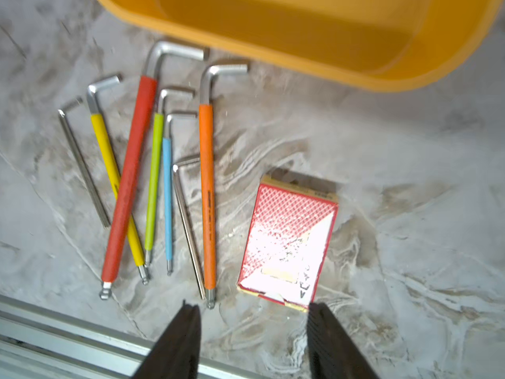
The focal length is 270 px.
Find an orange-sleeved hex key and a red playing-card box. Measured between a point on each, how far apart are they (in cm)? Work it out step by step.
Orange-sleeved hex key: at (235, 67), depth ≈ 22.2 cm
Red playing-card box: at (293, 212), depth ≈ 21.4 cm
Gap in the image plane ≈ 12.1 cm
Depth gap = 22.2 - 21.4 = 0.8 cm
Distance = sqrt(gap in the image plane^2 + depth gap^2) = sqrt(12.1^2 + 0.8^2) = 12.1 cm
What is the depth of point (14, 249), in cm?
28.8
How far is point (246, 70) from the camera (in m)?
0.222
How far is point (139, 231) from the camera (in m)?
0.261
